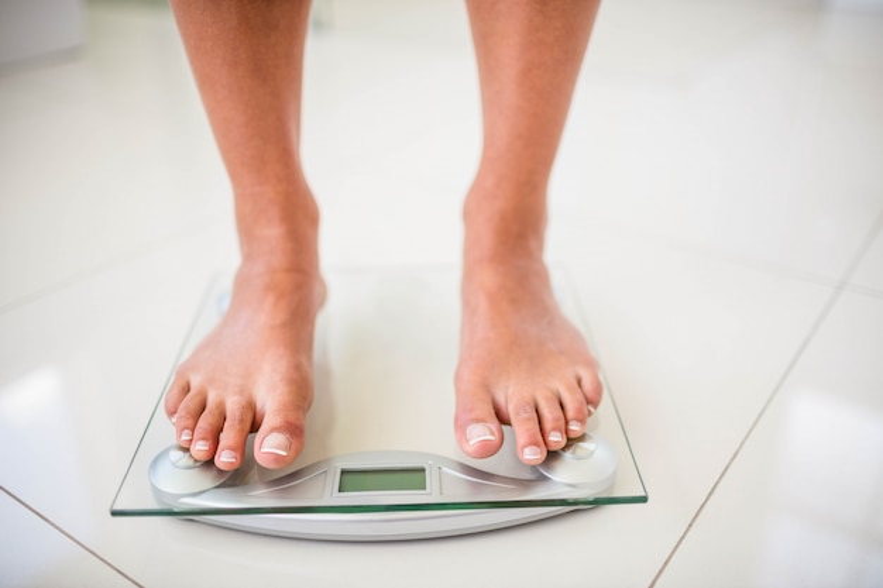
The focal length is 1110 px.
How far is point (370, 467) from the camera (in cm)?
67.8
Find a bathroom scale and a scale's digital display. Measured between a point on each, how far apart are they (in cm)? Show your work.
Bathroom scale: pixel (381, 433), depth ≈ 71.7 cm
Scale's digital display: pixel (382, 480), depth ≈ 67.1 cm
Offset in the image plane ≈ 2.2 cm
Depth offset = 71.7 − 67.1 = 4.6 cm
Distance = √(offset in the image plane² + depth offset²) = √(2.2² + 4.6²) = 5.1 cm
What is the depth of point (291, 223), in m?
0.778
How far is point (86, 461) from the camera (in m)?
0.728
